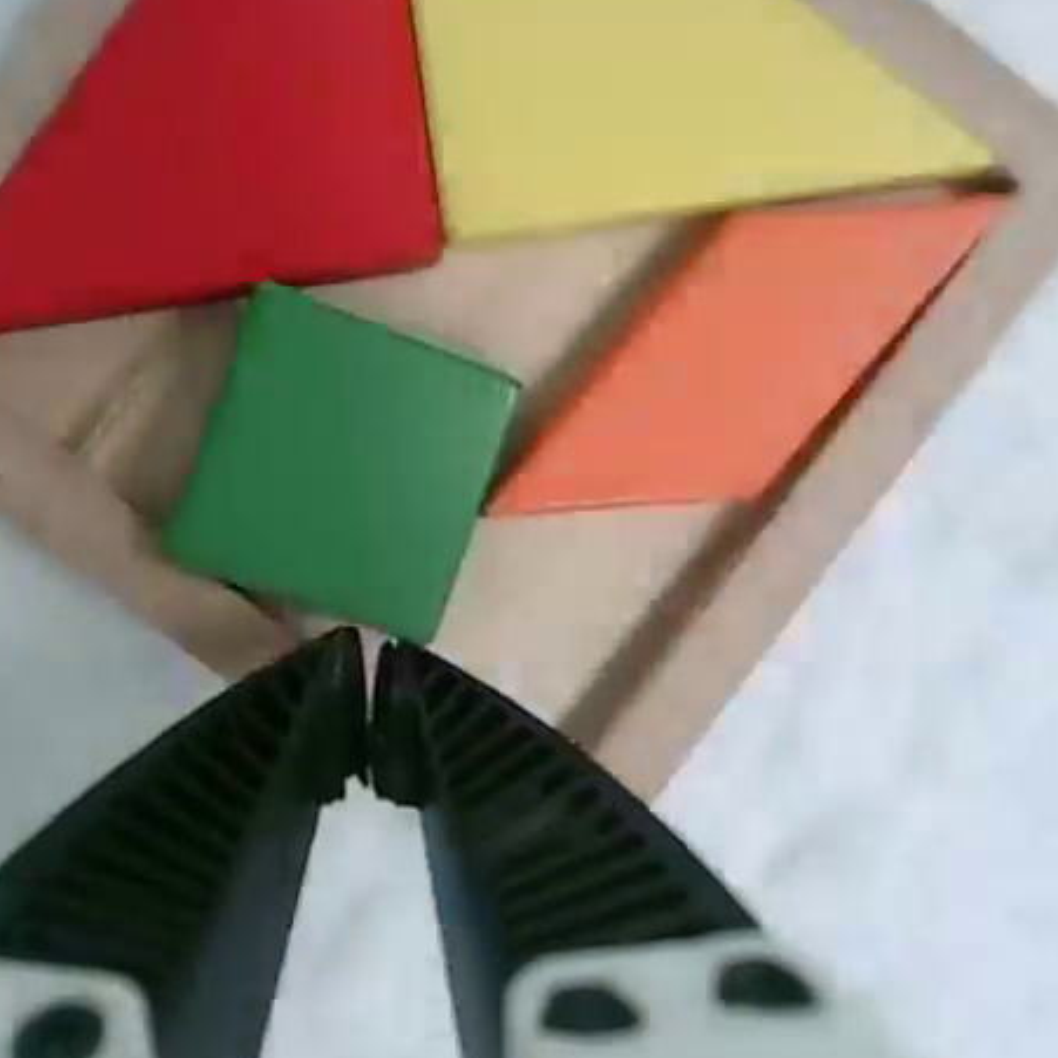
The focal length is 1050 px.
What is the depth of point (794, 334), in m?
0.133
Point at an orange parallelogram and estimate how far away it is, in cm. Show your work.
Pixel: (740, 348)
Edge pixels: (667, 287), (820, 419)
Size in pixels = √((820 - 667)² + (419 - 287)²) = 202 px
Actual size ≈ 2.6 cm
Distance from the camera = focal length × actual size / size in pixels = 1050 × 2.6 / 202 = 13.5 cm
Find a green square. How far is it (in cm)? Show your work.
Pixel: (343, 463)
Edge pixels: (289, 604), (393, 330)
Size in pixels = √((393 - 289)² + (604 - 330)²) = 293 px
Actual size ≈ 3.7 cm
Distance from the camera = focal length × actual size / size in pixels = 1050 × 3.7 / 293 = 13.3 cm
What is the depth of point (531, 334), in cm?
14.0
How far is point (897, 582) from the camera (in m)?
0.145
